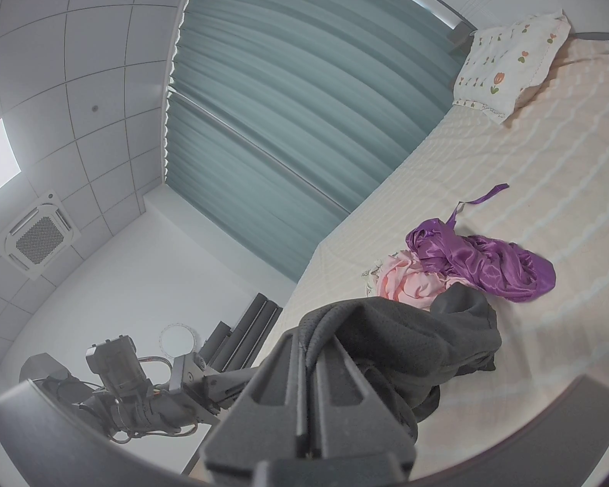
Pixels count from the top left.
Question: Along the viewing direction, how far away is point (200, 201)?
A: 2.0 feet
B: 4.2 feet
C: 9.0 feet
D: 0.9 feet
Answer: C

Question: What distance separates point (250, 188) from the camera?
A: 26.8 feet
B: 7.2 feet
C: 13.9 feet
D: 3.7 feet
Answer: B

Question: From this vantage point, how far off is point (353, 153)?
A: 5.0 feet
B: 9.5 feet
C: 18.1 feet
Answer: A

